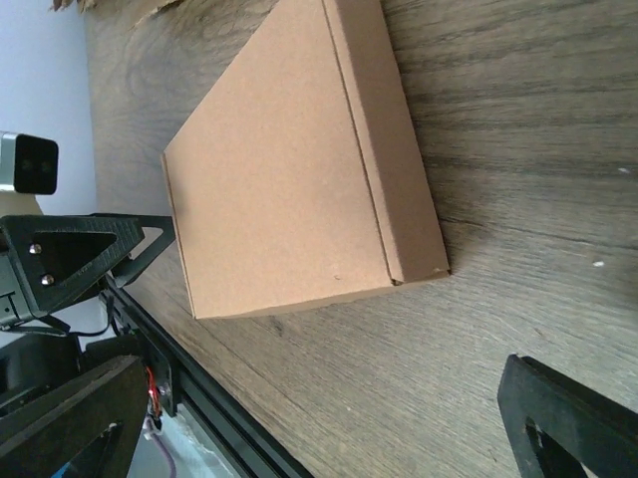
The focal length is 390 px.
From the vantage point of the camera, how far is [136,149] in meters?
0.453

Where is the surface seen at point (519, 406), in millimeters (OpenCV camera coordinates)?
(48, 40, 92)

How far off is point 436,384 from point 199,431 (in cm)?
30.7

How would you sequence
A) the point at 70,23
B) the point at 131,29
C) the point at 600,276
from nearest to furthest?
the point at 600,276 → the point at 131,29 → the point at 70,23

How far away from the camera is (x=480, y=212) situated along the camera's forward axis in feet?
0.469

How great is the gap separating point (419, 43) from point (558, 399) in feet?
0.448

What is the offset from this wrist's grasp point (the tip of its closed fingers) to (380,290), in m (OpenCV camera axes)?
(0.023, -0.014, 0.059)

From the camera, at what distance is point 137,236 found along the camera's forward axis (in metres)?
0.255

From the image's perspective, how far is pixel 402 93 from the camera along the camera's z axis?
160 mm

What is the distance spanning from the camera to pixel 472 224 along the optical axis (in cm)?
14.6

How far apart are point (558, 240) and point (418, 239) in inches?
1.77

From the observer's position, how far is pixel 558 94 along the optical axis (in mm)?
120

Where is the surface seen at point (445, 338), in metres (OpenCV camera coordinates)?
(0.053, 0.041, 0.161)

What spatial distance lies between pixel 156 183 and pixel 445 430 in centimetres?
36.2

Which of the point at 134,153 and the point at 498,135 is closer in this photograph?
the point at 498,135

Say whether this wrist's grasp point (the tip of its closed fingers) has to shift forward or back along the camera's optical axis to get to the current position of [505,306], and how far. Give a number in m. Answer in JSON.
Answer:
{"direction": "forward", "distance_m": 0.044}

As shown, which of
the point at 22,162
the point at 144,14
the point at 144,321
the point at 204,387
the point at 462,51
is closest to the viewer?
the point at 462,51

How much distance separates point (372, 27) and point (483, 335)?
0.130m

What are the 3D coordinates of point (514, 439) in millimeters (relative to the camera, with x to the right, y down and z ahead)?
(48, 49, 93)

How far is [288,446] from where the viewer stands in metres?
0.263

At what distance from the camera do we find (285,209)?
0.181m

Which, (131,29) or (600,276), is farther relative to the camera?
(131,29)

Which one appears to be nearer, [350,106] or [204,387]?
[350,106]

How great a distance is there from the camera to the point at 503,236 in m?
0.137

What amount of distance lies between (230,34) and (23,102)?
533 millimetres

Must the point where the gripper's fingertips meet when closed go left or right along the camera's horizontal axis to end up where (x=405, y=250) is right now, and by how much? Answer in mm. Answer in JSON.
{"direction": "right", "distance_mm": 30}

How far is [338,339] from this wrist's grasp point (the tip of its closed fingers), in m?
0.119
